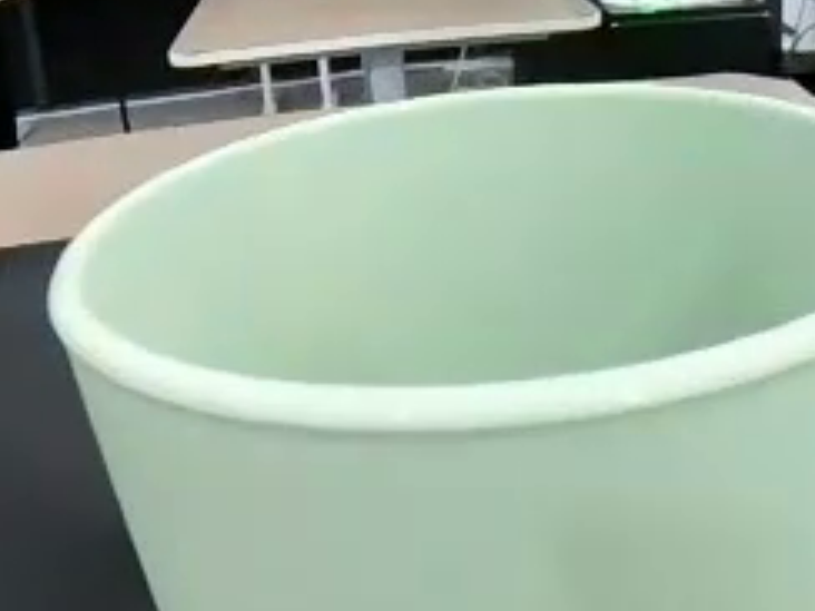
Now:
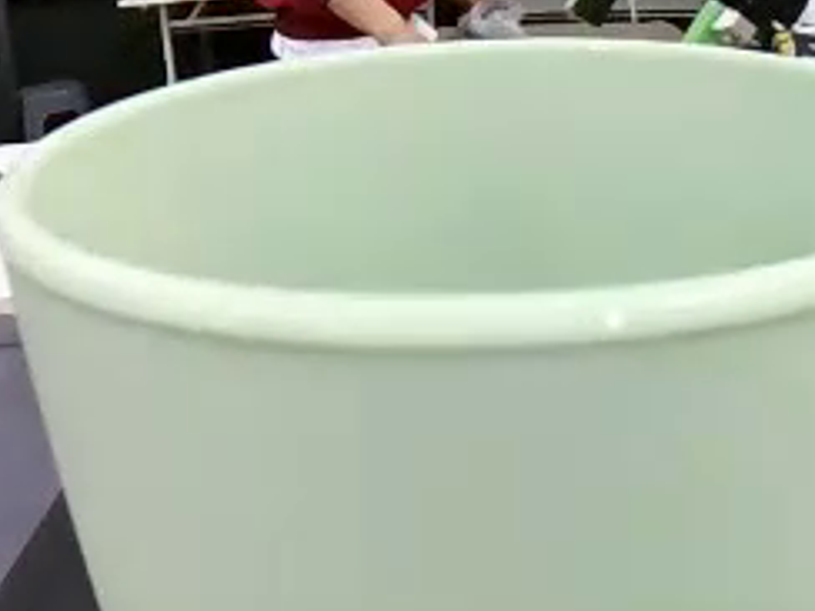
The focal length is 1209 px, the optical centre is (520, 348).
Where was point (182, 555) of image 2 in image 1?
on the gripper
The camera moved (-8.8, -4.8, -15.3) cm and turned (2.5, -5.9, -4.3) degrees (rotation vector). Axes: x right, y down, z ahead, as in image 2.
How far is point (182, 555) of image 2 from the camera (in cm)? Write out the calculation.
Match in image 1: it moves with the camera, so can't triangulate
Depth by eye: about 7.6 cm
